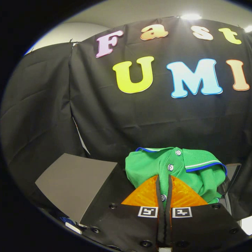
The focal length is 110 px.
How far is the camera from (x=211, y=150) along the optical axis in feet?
2.214

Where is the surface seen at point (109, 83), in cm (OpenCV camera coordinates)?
(-15.3, -37.5, 84.1)

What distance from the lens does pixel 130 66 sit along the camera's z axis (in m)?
0.758

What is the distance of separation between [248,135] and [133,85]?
1108mm

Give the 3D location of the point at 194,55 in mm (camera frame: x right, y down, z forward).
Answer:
(410, -598, 534)

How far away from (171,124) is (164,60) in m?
0.550

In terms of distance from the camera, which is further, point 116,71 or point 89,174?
point 116,71

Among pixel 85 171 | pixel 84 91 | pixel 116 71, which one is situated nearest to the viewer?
pixel 85 171

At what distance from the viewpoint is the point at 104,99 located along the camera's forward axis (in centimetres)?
88.8

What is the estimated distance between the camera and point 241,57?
347 mm

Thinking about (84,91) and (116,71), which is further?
(84,91)

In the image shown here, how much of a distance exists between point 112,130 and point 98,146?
0.743 feet

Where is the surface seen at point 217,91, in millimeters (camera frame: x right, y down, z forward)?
(593, -285, 540)

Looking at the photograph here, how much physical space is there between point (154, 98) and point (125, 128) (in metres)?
0.343

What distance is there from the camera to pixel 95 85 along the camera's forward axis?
0.872 m

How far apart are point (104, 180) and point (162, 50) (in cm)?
92.8

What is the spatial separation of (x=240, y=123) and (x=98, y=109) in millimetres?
1185

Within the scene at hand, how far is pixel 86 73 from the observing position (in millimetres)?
856

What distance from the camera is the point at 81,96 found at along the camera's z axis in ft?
2.996

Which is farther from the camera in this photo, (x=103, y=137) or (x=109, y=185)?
(x=103, y=137)

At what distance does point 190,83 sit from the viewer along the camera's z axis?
1.998ft

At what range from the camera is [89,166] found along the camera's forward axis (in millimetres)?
375

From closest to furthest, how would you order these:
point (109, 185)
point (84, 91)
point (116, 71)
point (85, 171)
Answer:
1. point (109, 185)
2. point (85, 171)
3. point (116, 71)
4. point (84, 91)
